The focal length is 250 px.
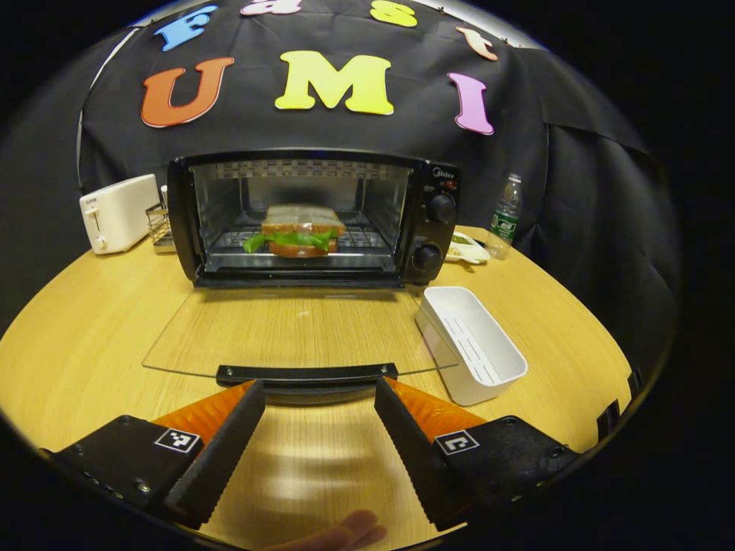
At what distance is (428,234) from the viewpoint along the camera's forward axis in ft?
0.909

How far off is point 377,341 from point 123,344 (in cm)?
28.9

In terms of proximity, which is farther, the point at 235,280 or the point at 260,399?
the point at 235,280

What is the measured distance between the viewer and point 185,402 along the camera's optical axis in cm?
13.3

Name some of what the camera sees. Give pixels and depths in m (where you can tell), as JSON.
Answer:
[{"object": "black bar handle", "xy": [307, 374]}, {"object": "round wooden table", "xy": [68, 344]}, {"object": "empty white rectangular plastic tray", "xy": [472, 344], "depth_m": 0.237}]

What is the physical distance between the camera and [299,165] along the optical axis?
0.216m

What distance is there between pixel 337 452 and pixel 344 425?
0.027 metres

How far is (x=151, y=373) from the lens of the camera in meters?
0.144

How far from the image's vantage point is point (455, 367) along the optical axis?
18.5 centimetres

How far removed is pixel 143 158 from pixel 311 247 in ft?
2.238

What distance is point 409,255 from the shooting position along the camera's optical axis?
0.951 feet

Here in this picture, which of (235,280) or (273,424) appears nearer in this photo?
(273,424)

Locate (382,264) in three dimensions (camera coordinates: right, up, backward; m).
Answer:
(0.019, 0.016, -0.307)

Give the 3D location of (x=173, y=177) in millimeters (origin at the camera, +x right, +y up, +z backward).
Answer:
(-194, 120, -174)

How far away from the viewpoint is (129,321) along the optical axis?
185mm

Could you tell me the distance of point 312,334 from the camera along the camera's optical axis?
0.787ft

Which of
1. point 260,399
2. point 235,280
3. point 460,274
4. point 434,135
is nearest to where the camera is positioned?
point 260,399

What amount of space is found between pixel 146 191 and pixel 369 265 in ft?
1.738
